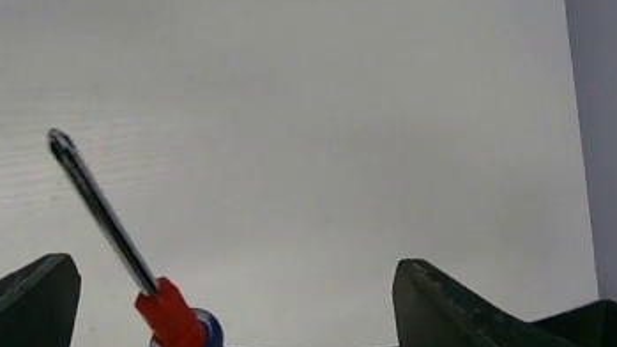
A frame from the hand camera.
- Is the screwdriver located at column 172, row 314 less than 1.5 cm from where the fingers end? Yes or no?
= No
